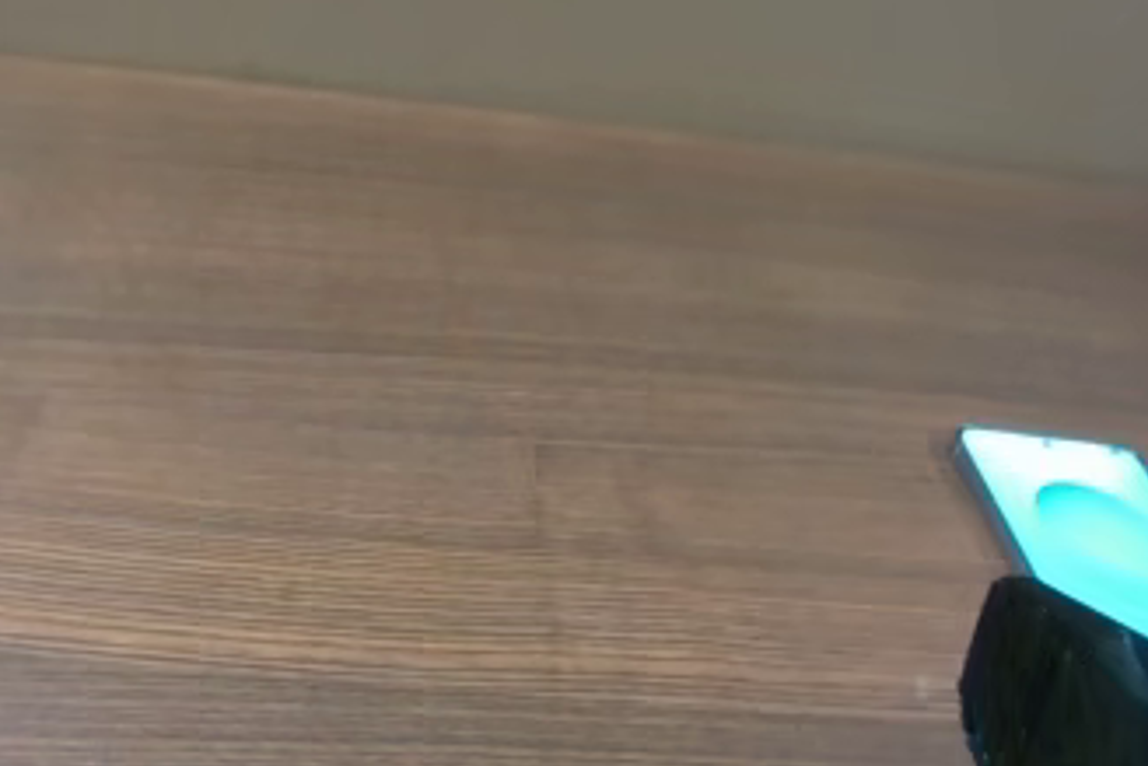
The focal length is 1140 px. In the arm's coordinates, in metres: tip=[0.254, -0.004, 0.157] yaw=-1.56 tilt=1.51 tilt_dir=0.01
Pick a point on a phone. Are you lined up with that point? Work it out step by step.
Phone: at (1104, 543)
Spot straight below the gripper: below the image
Error right in the image: about 0.251 m
Error up in the image: about 0.210 m
Image right, in the arm's axes = (cos(yaw), sin(yaw)) = (cos(-1.56), sin(-1.56)) = (0.011, -1.000)
Image up, in the arm's axes = (-sin(yaw), cos(yaw)) = (1.000, 0.011)
Move = error right * image right + error up * image up = 0.251 * (0.011, -1.000) + 0.210 * (1.000, 0.011) = (0.213, -0.249) m
New position = tip + move = (0.254, -0.004) + (0.213, -0.249) = (0.467, -0.253) m
Distance to move = sqrt(0.213^2 + (-0.249)^2) = 0.328 m
Lined up (within 0.02 m)? 0.328 >= 0.02, so no
